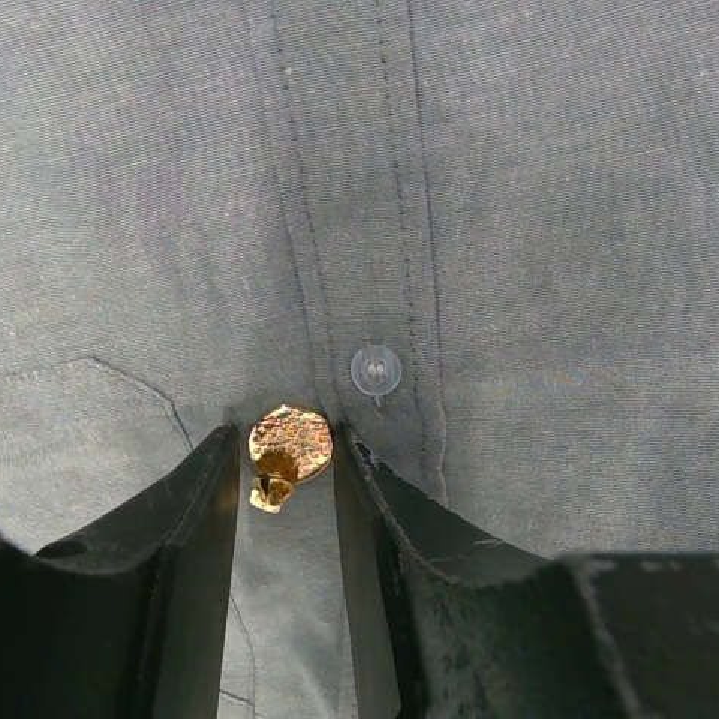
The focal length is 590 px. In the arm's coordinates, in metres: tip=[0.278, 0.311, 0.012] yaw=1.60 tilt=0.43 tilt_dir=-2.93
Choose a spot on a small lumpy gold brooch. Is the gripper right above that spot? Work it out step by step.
Small lumpy gold brooch: pixel (289, 442)
Spot straight below the gripper: (285, 439)
Error right in the image ≈ 0.001 m
Error up in the image ≈ 0.004 m
Image right, in the arm's axes = (cos(yaw), sin(yaw)) = (cos(1.60), sin(1.60)) = (-0.029, 1.000)
Image up, in the arm's axes = (-sin(yaw), cos(yaw)) = (-1.000, -0.029)
Move = error right × image right + error up × image up = 0.001 × (-0.029, 1.000) + 0.004 × (-1.000, -0.029) = (-0.004, 0.001) m
New position = tip + move = (0.278, 0.311) + (-0.004, 0.001) = (0.274, 0.312) m
Distance to move = √((-0.004)² + 0.001²) = 0.004 m
Lined up (within 0.02 m)? 0.004 < 0.02, so yes
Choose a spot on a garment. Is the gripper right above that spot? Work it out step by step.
Garment: pixel (107, 231)
Spot straight below the gripper: (285, 439)
Error right in the image ≈ -0.038 m
Error up in the image ≈ 0.053 m
Image right, in the arm's axes = (cos(yaw), sin(yaw)) = (cos(1.60), sin(1.60)) = (-0.029, 1.000)
Image up, in the arm's axes = (-sin(yaw), cos(yaw)) = (-1.000, -0.029)
Move = error right × image right + error up × image up = -0.038 × (-0.029, 1.000) + 0.053 × (-1.000, -0.029) = (-0.052, -0.040) m
New position = tip + move = (0.278, 0.311) + (-0.052, -0.040) = (0.226, 0.271) m
Distance to move = √((-0.052)² + (-0.040)²) = 0.066 m
Lined up (within 0.02 m)? 0.066 ≥ 0.02, so no
